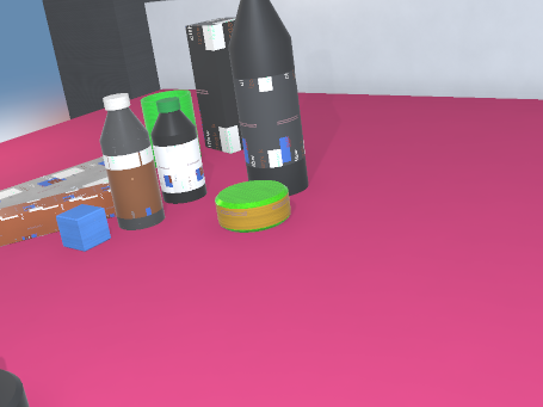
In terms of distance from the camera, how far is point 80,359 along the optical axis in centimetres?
59.4

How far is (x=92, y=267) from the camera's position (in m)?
0.774

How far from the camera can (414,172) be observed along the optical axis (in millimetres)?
927

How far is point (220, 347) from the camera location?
58.5 cm

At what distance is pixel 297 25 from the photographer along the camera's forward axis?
1425 millimetres

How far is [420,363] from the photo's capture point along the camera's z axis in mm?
531

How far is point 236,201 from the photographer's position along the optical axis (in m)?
0.809

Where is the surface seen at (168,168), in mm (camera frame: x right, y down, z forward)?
(-131, -44, 921)

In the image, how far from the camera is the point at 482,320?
576mm

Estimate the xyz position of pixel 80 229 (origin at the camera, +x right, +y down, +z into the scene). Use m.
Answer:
(-0.217, 0.030, 0.811)

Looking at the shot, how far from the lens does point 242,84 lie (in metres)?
0.866
